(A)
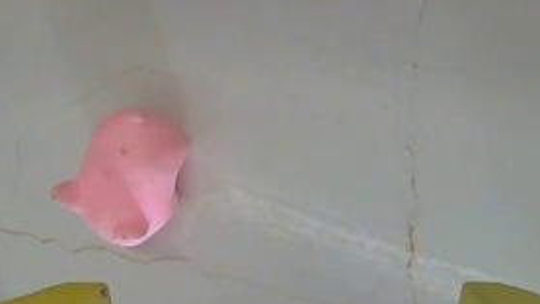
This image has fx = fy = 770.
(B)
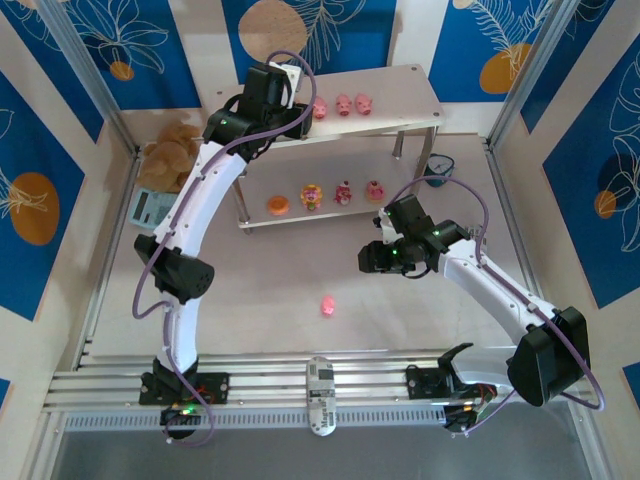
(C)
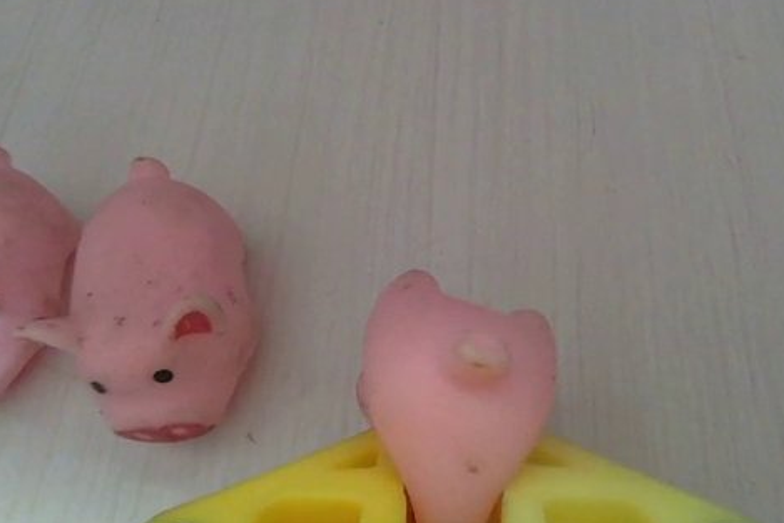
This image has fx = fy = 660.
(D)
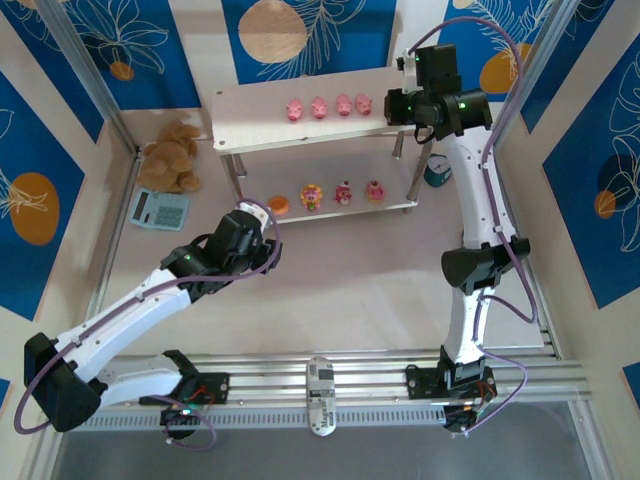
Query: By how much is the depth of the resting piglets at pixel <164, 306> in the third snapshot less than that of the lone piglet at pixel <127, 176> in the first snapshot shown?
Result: 4.9 inches
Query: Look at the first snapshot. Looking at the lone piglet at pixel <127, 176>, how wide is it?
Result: Around 1.3 inches
